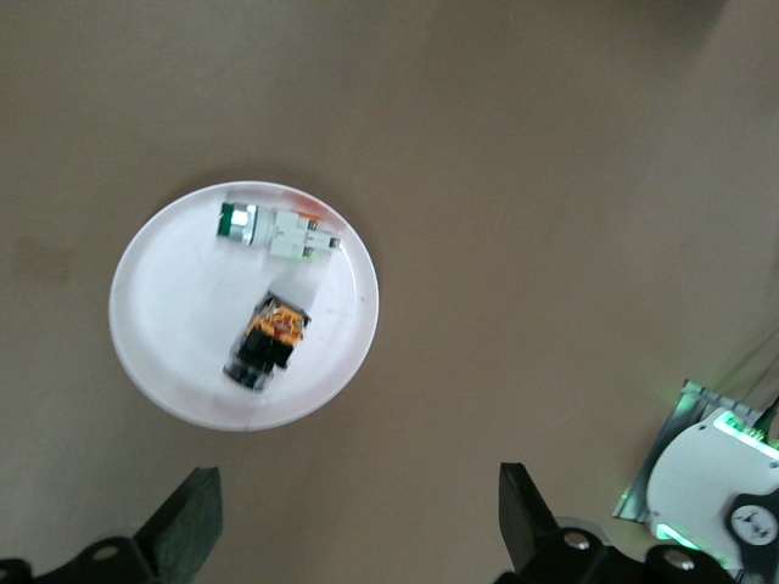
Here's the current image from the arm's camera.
30 centimeters wide hole, the plate pass or not
[A] No
[B] Yes
Answer: [B]
